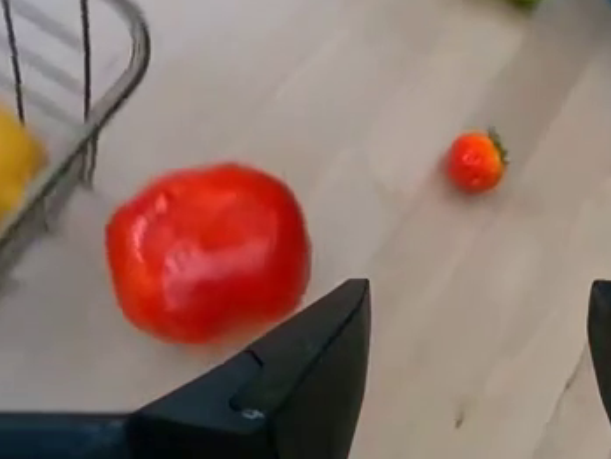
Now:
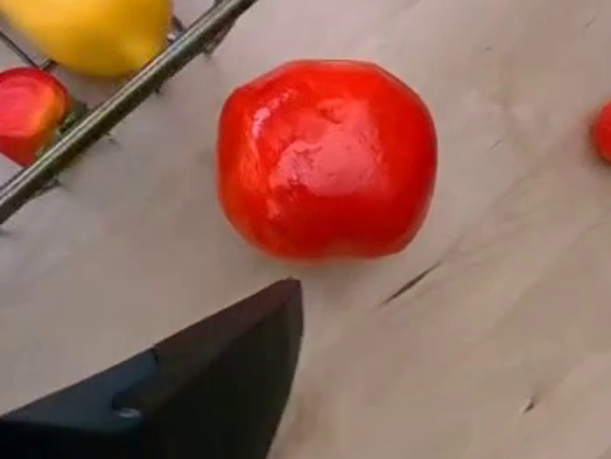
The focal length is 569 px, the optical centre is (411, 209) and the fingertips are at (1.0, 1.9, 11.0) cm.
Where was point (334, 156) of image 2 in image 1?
[213, 246]
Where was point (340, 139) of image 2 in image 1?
[215, 231]
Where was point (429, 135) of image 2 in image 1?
[295, 211]
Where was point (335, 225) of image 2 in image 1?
[227, 303]
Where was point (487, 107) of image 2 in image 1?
[350, 174]
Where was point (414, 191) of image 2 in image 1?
[291, 260]
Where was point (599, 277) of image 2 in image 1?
[489, 292]
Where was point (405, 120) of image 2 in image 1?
[270, 202]
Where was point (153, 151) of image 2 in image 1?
[55, 280]
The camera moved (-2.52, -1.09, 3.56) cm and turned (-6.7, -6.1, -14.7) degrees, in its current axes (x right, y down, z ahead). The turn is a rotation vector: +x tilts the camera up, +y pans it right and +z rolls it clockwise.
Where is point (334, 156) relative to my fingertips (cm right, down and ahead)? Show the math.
Same point in image 1: (213, 246)
Lens distortion: small
Corrected for the turn = (213, 246) rotated by (6.7, 6.1, 14.7) degrees = (283, 137)
Shift in x = 283 - 334 = -51 px
Pixels from centre = 283 - 411 = -128 px
Depth = (focal length × move right - pixels from centre × move ahead) / shift = (569 × (-2.52) - (-128) × 3.56) / (-51) = (-1433.88 - (-455.68)) / (-51) = -978.2 / (-51) = 19.2 cm
Right of the camera = (x - centre x) × depth / focal length = (334 - 411) × 19.2 / 569 = -2.6 cm
Down from the camera = (y - centre y) × depth / focal length = (156 - 209) × 19.2 / 569 = -1.8 cm
From the fingertips = (right, down, depth) - fingertips = (-2.6, -1.8, 19.2) - (1.0, 1.9, 11.0) = (-3.6, -3.7, 8.2) cm
Would the fingertips close on that exact spot? no
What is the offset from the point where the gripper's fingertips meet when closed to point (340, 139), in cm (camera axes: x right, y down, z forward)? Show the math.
Same point in image 1: (215, 231)
Lens distortion: small
Corrected for the turn = (215, 231) rotated by (6.7, 6.1, 14.7) degrees = (288, 124)
Shift in x = 288 - 340 = -52 px
Pixels from centre = 288 - 411 = -123 px
Depth = (focal length × move right - pixels from centre × move ahead) / shift = (569 × (-2.52) - (-123) × 3.56) / (-52) = (-1433.88 - (-437.88)) / (-52) = -996 / (-52) = 19.2 cm
Right of the camera = (x - centre x) × depth / focal length = (340 - 411) × 19.2 / 569 = -2.4 cm
Down from the camera = (y - centre y) × depth / focal length = (139 - 209) × 19.2 / 569 = -2.4 cm
From the fingertips = (right, down, depth) - fingertips = (-2.4, -2.4, 19.2) - (1.0, 1.9, 11.0) = (-3.4, -4.3, 8.2) cm
Would the fingertips close on that exact spot? no
